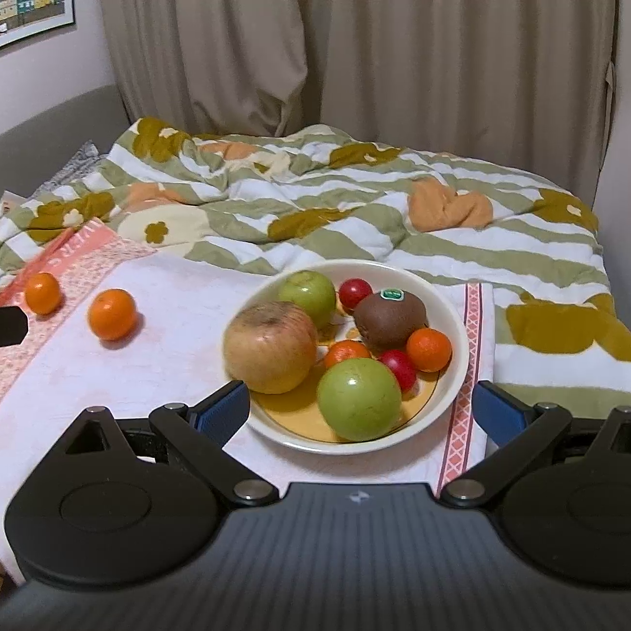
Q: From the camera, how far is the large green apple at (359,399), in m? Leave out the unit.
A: 0.220
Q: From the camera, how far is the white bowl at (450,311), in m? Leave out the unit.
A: 0.303
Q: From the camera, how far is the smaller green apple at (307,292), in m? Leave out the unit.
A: 0.298
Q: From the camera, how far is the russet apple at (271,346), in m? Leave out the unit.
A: 0.240
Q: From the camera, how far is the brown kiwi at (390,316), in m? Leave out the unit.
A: 0.289
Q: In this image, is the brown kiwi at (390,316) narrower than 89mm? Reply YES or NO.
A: YES.
